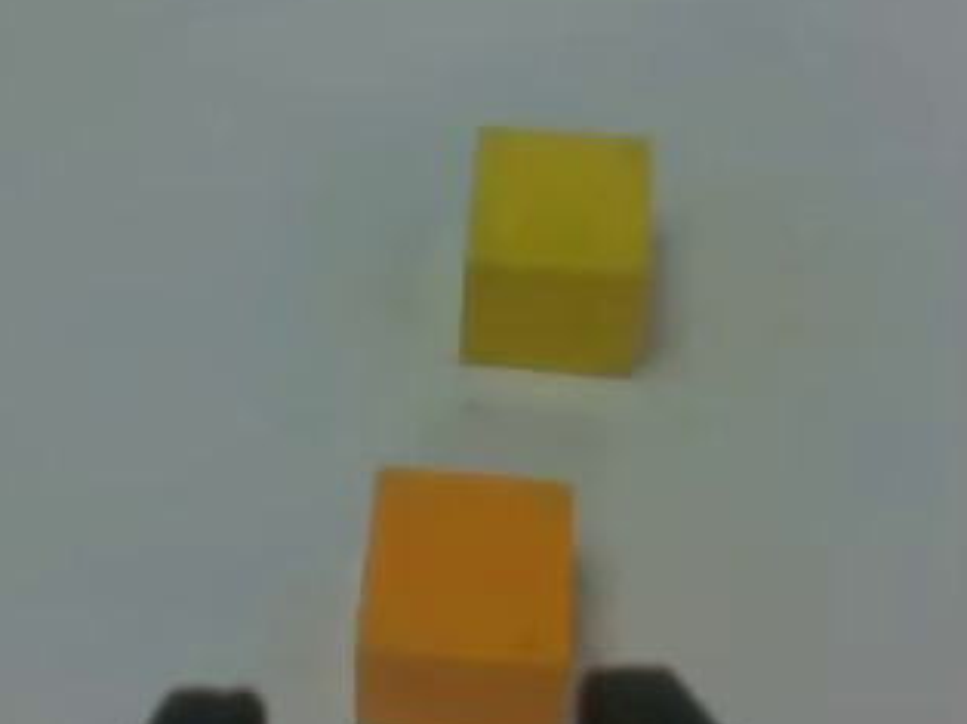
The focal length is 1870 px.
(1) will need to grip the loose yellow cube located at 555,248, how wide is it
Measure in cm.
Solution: 4.0 cm
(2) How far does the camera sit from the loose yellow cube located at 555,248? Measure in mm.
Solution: 414 mm
